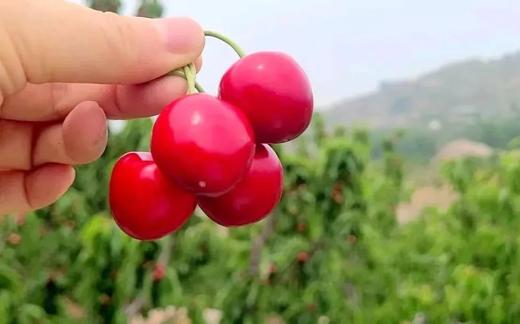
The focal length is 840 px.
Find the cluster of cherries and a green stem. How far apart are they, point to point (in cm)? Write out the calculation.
Cluster of cherries: at (214, 148), depth: about 20.6 cm
Green stem: at (226, 41), depth: about 22.9 cm
Offset across the image: about 3.0 cm
Depth offset = 22.9 - 20.6 = 2.3 cm
Straight-line distance = sqrt(offset across the image^2 + depth offset^2) = sqrt(3.0^2 + 2.3^2) = 3.8 cm
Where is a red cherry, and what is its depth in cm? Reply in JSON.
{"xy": [203, 143], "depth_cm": 20.6}
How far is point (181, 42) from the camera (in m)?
0.23
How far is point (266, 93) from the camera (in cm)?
21.6
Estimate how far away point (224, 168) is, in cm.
20.6
